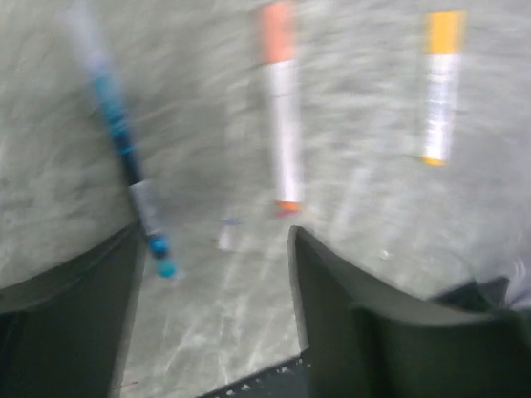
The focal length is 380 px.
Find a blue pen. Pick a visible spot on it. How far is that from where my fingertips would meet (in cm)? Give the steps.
Where the fingertips would meet: at (217, 233), depth ≈ 14.9 cm
Blue pen: at (93, 56), depth ≈ 16.7 cm
Forward = object depth - fingertip depth = 16.7 - 14.9 = 1.8 cm
Right of the fingertips ≈ -5.7 cm
Down from the fingertips ≈ -7.7 cm
Straight-line distance = √(forward² + right² + down²) = √(1.8² + (-5.7)² + (-7.7)²) = 9.7 cm
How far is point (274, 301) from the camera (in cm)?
27.5
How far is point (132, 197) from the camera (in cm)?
19.5
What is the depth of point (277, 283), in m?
0.272
